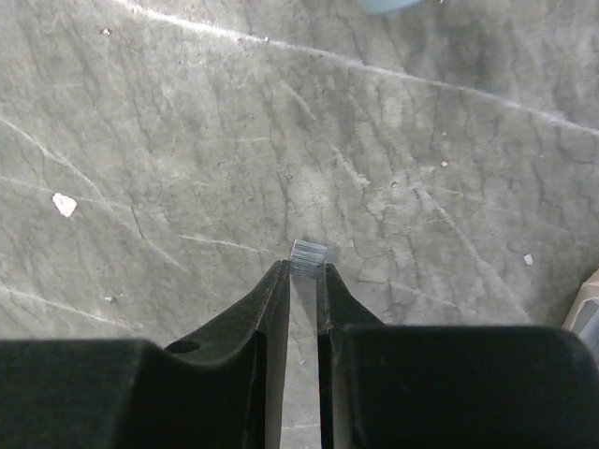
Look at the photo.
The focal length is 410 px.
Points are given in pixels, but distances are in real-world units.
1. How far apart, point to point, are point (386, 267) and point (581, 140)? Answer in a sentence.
In the real scene, point (386, 267) and point (581, 140) are separated by 8.0 cm, point to point.
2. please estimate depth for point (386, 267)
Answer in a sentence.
The distance between the lens and point (386, 267) is 15.5 cm.
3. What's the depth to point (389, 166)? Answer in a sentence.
Relative to the camera, point (389, 166) sits at a depth of 14.4 cm.
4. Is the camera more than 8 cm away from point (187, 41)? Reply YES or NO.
YES
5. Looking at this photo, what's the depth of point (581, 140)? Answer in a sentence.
Point (581, 140) has a depth from the camera of 13.1 cm.
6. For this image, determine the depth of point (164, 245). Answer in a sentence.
In this image, the depth of point (164, 245) is roughly 16.7 cm.
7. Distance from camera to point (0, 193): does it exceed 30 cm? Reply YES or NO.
NO
